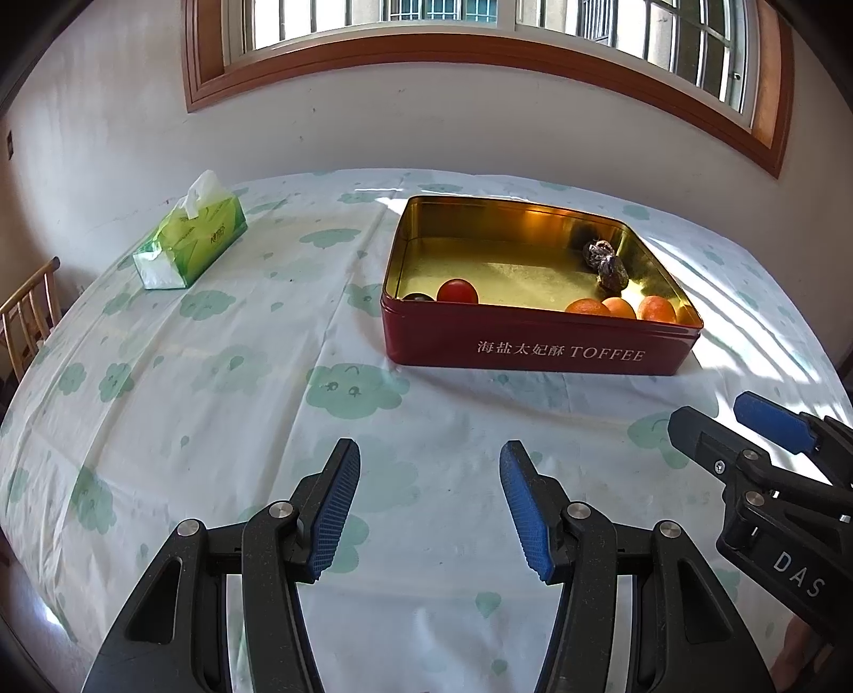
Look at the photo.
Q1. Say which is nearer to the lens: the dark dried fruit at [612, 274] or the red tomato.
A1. the red tomato

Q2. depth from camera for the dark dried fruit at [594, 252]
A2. approx. 0.292 meters

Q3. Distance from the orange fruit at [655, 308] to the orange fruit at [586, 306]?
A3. approx. 0.072 meters

